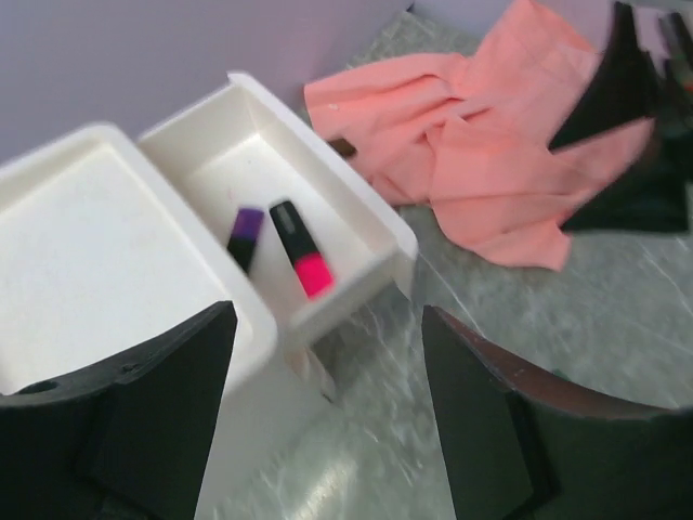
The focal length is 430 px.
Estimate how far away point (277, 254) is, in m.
0.39
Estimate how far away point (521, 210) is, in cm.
51.7
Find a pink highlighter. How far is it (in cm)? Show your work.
Pixel: (309, 264)
Edges: (287, 255), (314, 241)
Span in the image = sqrt((314 - 287)^2 + (255 - 241)^2) = 30 px
Actual span ≈ 2.7 cm
Distance = focal length * actual span / span in the image = 430 * 2.7 / 30 = 38.7 cm
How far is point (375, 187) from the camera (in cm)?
56.7
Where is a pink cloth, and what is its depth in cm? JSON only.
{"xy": [450, 130], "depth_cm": 56.3}
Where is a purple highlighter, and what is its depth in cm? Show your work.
Pixel: (242, 244)
Edges: (231, 234), (256, 242)
Span in the image = sqrt((256 - 231)^2 + (242 - 234)^2) = 26 px
Actual span ≈ 2.4 cm
Distance = focal length * actual span / span in the image = 430 * 2.4 / 26 = 39.7 cm
